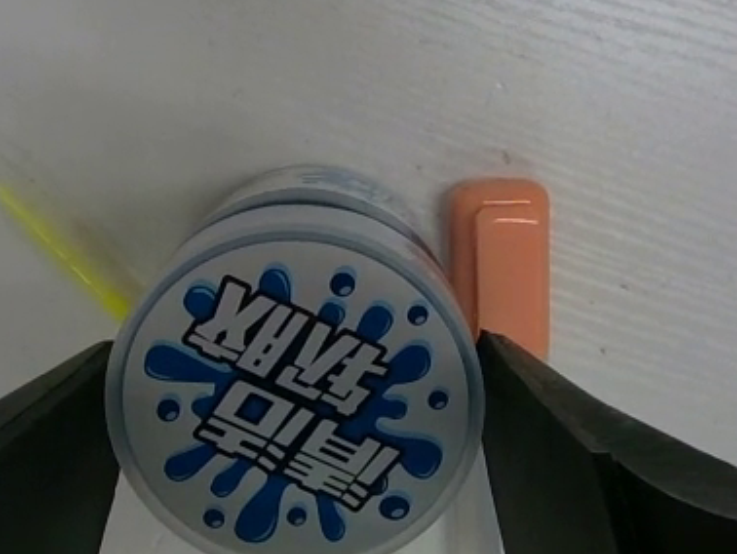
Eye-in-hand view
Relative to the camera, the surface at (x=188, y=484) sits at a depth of 5.1 in.
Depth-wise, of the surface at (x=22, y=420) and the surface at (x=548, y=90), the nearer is the surface at (x=22, y=420).
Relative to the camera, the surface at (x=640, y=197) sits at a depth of 7.6 in.
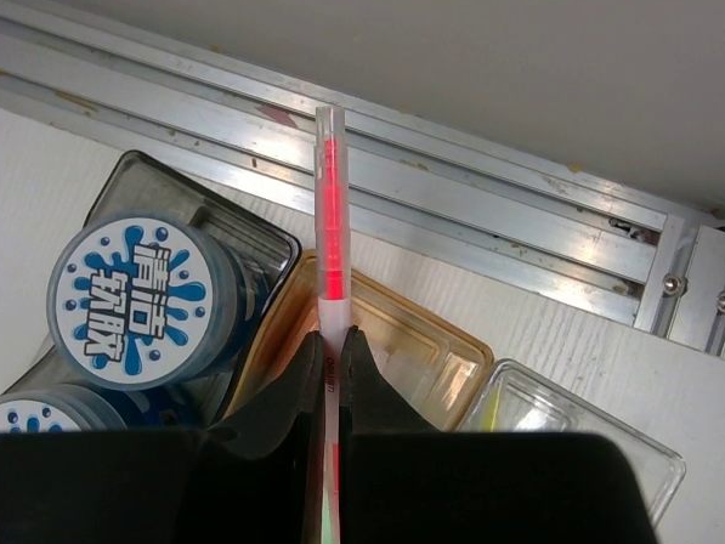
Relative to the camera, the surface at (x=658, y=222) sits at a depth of 10.4 in.
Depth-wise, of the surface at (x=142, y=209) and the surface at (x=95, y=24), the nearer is the surface at (x=142, y=209).
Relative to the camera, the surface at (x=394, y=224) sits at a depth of 10.4 in.
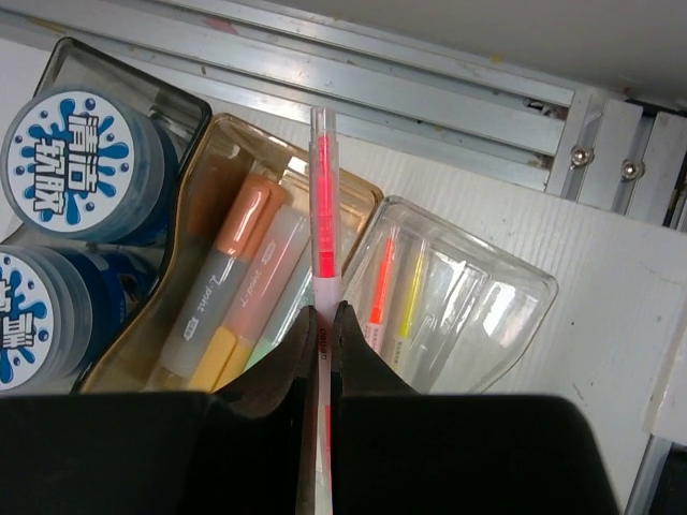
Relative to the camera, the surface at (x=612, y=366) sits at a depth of 9.1 in.
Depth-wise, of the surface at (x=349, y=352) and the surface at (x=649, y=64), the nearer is the surface at (x=349, y=352).
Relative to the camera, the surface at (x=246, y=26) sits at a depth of 10.7 in.
